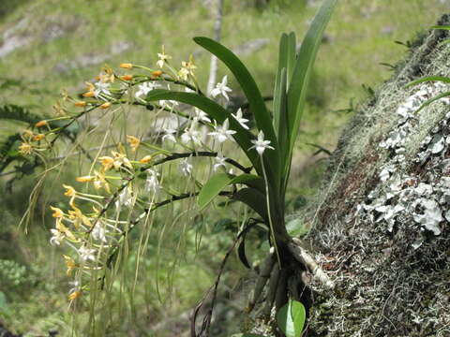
- Report the depth value at the green strap-shaped leaf at <250, 96>. (in m)
- 0.647 meters
- Estimate the distance from the camera to the aerial root at <262, 280>. (in m)
- 0.703 meters
- What is the depth value of the white star-shaped flower at <222, 132> (m)?
- 0.606 meters
- please estimate depth for point <346, 263>
(in m)
- 0.689 meters
- What is the true 3D distance from the white star-shaped flower at <222, 132> to point <103, 91> (m)?
- 0.105 meters
